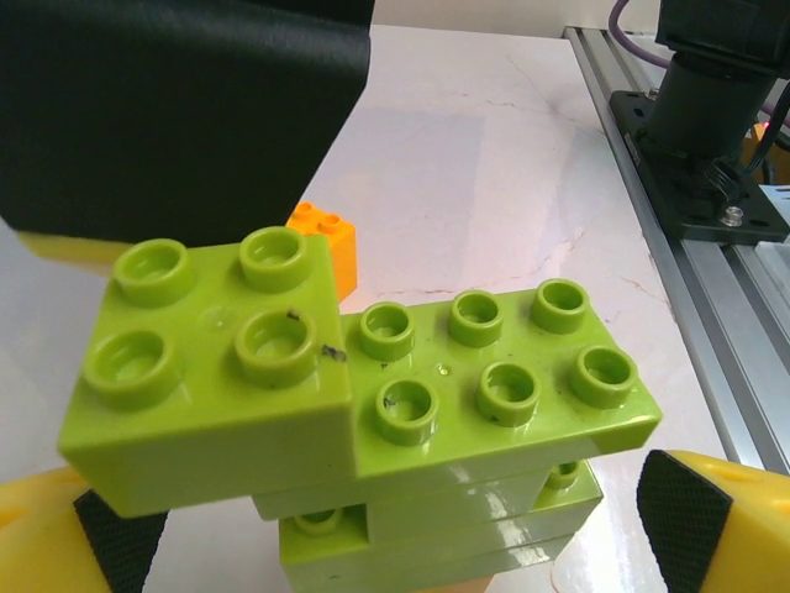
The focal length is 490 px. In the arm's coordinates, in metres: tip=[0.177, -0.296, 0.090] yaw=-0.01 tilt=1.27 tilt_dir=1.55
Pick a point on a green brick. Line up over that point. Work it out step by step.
Green brick: at (212, 392)
Going straight down, the gripper lands at: (403, 476)
Offset right in the image ~ -0.022 m
Offset up in the image ~ -0.012 m (measured in the arm's xy plane; from this camera angle, the point appears above the landing spot)
Image right, in the arm's axes = (cos(yaw), sin(yaw)) = (cos(-0.01), sin(-0.01)) = (1.000, -0.010)
Image up, in the arm's axes = (-sin(yaw), cos(yaw)) = (0.010, 1.000)
Move = offset right * image right + offset up * image up = -0.022 * (1.000, -0.010) + (-0.012) * (0.010, 1.000) = (-0.022, -0.012) m
Goal = tip + move = (0.177, -0.296) + (-0.022, -0.012) = (0.155, -0.308) m
Length of the move = sqrt((-0.022)**2 + (-0.012)**2) = 0.025 m
Lined up already (within 0.02 m)? 0.025 >= 0.02, so no
